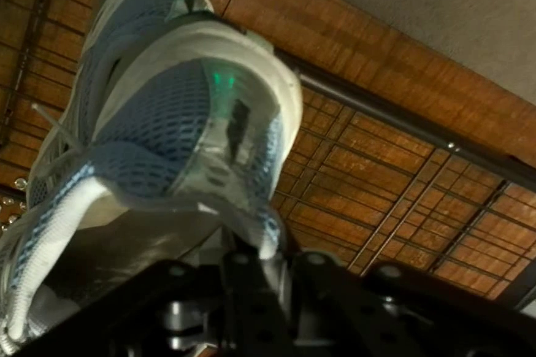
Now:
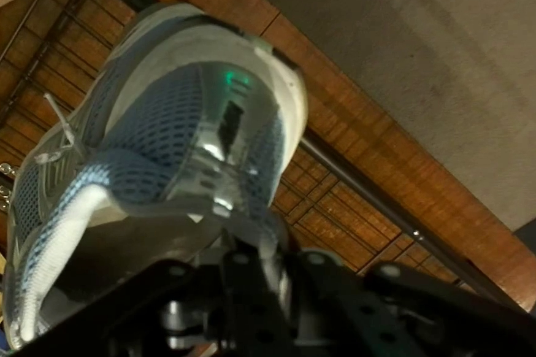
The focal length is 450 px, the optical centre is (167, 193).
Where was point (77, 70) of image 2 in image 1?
[63, 70]
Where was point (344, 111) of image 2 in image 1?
[346, 36]
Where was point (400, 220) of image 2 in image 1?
[430, 136]
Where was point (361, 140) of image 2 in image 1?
[370, 62]
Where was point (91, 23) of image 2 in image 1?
[64, 16]
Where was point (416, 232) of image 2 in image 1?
[450, 145]
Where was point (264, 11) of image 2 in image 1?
out of view
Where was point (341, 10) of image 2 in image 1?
out of view
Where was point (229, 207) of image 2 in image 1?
moved
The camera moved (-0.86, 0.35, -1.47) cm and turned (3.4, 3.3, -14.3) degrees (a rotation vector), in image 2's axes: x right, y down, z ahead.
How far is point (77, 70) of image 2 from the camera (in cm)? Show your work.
Same point in image 1: (63, 70)
Lens distortion: small
With the camera's turn undone = (63, 70) rotated by (-3.4, -3.3, 14.3) degrees = (68, 72)
Parallax in x = 68 - 77 = -9 px, too small to triangulate
Estimated depth ≈ 64.4 cm
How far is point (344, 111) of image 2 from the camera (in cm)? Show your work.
Same point in image 1: (346, 36)
Lens distortion: small
With the camera's turn undone = (346, 36) rotated by (-3.4, -3.3, 14.3) degrees = (343, 112)
Parallax in x = 343 - 344 = -1 px, too small to triangulate
Estimated depth ≈ 69.3 cm
